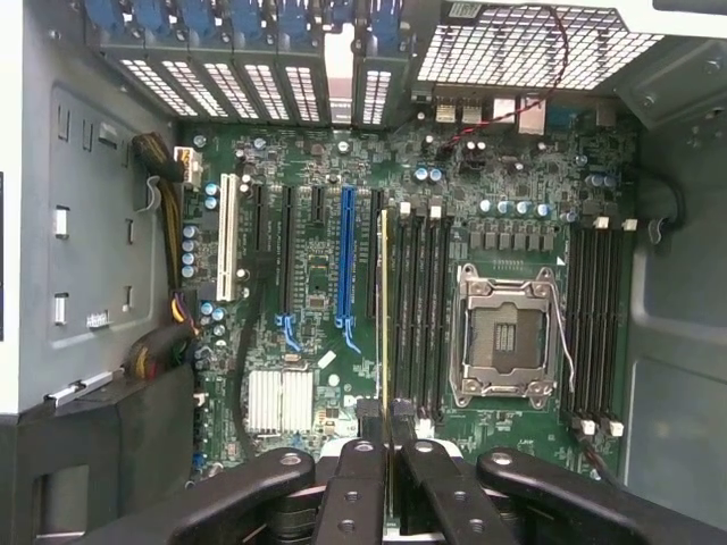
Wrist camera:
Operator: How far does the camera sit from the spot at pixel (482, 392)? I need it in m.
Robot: 0.318
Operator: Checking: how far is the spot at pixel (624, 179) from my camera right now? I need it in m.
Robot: 0.321
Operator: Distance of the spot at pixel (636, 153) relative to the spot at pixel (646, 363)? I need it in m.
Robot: 0.150
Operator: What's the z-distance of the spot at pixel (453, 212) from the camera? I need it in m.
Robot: 0.299
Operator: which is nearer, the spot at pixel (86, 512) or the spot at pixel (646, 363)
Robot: spot at pixel (86, 512)
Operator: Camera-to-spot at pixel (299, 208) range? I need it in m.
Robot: 0.315
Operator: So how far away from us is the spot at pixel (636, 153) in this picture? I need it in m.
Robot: 0.321
